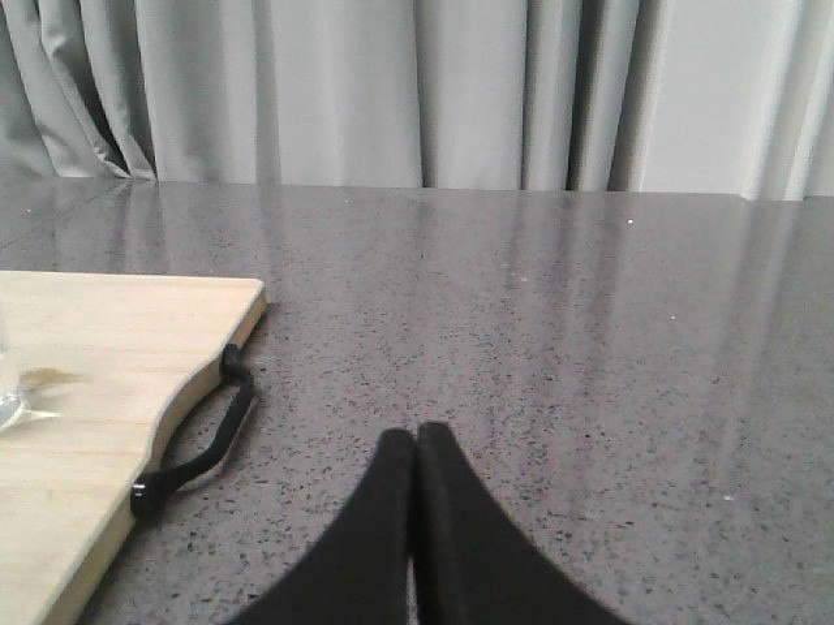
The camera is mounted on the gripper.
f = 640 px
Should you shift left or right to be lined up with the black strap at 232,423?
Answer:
left
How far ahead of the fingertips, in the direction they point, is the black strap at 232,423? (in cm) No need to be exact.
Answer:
13 cm
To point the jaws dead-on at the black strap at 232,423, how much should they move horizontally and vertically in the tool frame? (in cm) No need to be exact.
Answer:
8 cm left and 7 cm down
